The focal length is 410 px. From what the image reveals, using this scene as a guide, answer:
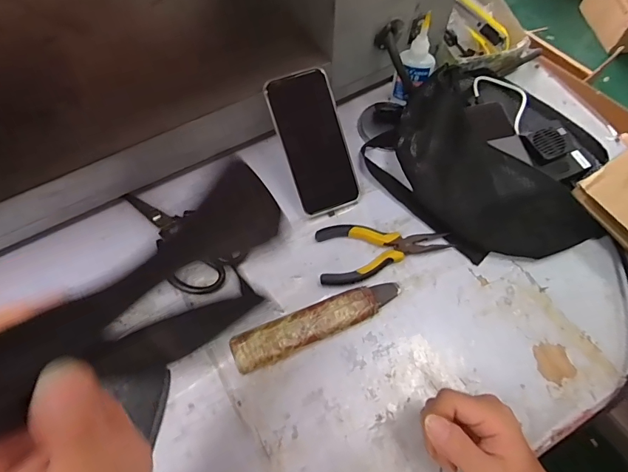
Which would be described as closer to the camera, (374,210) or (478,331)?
(478,331)

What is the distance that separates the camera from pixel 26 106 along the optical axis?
1.493 ft

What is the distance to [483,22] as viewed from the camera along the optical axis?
59.2cm

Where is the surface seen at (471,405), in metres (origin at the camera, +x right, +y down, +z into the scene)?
(0.130, 0.139, 0.341)

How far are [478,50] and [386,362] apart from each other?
18.16 inches

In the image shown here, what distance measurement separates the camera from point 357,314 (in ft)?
1.454

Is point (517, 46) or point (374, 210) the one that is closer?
point (374, 210)

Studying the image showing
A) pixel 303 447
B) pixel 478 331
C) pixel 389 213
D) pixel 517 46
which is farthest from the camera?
pixel 517 46

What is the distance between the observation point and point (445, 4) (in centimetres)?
51.8

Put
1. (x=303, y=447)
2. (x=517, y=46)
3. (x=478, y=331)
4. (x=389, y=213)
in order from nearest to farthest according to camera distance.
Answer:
(x=303, y=447)
(x=478, y=331)
(x=389, y=213)
(x=517, y=46)

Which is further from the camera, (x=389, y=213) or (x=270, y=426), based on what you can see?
(x=389, y=213)

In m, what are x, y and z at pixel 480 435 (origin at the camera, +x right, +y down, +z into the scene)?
(0.136, 0.163, 0.339)

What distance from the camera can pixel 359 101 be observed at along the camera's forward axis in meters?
0.582

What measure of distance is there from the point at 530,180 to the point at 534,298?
0.435 ft

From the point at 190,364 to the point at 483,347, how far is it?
0.312m

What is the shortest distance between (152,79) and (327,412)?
417 millimetres

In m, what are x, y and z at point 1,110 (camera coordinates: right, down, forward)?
(-0.338, -0.136, 0.449)

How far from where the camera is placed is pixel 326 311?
44.4 centimetres

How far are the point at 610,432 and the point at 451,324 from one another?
3.052 feet

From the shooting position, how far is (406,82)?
0.525m

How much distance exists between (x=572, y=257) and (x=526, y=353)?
133 mm

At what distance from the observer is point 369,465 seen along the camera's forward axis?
0.399m

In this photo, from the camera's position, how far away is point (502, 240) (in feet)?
1.582
